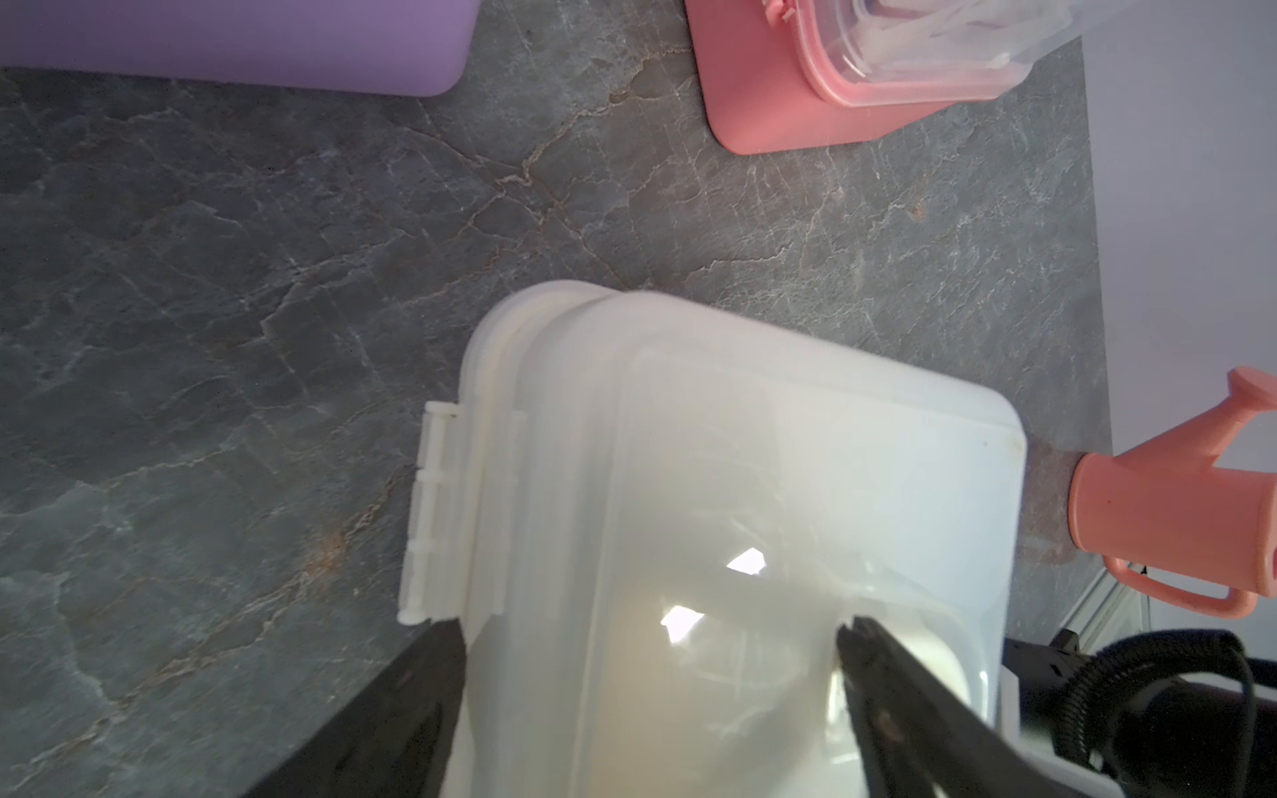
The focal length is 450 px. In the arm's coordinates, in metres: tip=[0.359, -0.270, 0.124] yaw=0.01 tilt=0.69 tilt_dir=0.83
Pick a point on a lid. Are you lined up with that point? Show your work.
Lid: at (667, 605)
Going straight down, the gripper lands at: (644, 647)
Offset right in the picture: about -0.002 m
Offset up in the picture: about 0.013 m
Picture right, in the arm's axes = (cos(yaw), sin(yaw)) = (cos(0.01), sin(0.01)) = (1.000, 0.010)
Picture up, in the arm's axes = (-sin(yaw), cos(yaw)) = (-0.010, 1.000)
Move = offset right * picture right + offset up * picture up = -0.002 * (1.000, 0.010) + 0.013 * (-0.010, 1.000) = (-0.002, 0.013) m
Target = tip + move = (0.359, -0.270) + (-0.002, 0.013) = (0.357, -0.257) m
Distance to move = sqrt((-0.002)^2 + 0.013^2) = 0.013 m
Lined up (within 0.02 m)? 0.013 < 0.02, so yes
